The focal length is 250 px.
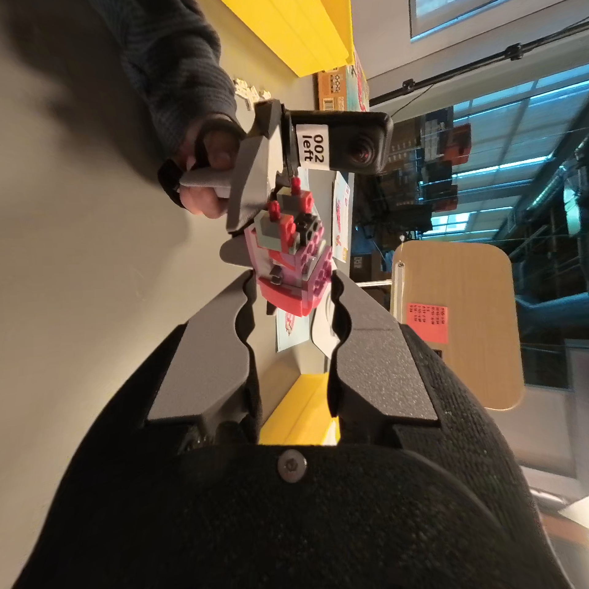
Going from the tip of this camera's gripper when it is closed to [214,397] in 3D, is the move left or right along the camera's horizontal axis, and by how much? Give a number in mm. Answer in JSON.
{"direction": "left", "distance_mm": 21}

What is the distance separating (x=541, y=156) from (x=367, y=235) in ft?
10.480

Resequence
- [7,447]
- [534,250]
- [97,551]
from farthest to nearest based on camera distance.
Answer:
[534,250] > [7,447] > [97,551]

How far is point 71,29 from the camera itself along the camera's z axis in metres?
0.172

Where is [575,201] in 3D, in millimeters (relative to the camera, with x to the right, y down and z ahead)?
(3884, -1286, 3414)

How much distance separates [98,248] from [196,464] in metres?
0.199

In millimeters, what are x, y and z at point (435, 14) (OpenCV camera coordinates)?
(1440, -2853, 2518)

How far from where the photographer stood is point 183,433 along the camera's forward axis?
6.0 centimetres

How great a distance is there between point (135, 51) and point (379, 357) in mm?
268

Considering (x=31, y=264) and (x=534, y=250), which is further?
(x=534, y=250)

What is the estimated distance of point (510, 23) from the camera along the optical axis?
2.485 metres

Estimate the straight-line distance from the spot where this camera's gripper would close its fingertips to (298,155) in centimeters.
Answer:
14.4

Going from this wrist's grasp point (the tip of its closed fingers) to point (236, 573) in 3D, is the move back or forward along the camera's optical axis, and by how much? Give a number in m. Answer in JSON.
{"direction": "back", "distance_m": 0.115}

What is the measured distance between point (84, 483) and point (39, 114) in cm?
22.3

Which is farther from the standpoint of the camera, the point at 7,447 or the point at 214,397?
the point at 7,447

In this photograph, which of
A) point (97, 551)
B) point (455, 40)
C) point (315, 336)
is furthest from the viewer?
point (455, 40)

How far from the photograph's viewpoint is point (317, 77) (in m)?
0.550

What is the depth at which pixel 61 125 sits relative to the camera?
16.8cm

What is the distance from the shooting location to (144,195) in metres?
0.217

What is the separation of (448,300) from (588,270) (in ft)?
14.819

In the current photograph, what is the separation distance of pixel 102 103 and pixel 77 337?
178 millimetres

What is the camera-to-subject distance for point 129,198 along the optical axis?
8.09 inches

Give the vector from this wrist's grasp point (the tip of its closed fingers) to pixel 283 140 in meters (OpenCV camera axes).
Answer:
(-0.008, -0.102, 0.032)

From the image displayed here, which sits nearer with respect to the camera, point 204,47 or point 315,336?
point 204,47

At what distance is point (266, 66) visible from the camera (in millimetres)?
380

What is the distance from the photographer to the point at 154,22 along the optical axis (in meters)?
0.176

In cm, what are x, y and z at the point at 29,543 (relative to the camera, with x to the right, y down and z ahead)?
(-16.4, 15.4, 15.3)
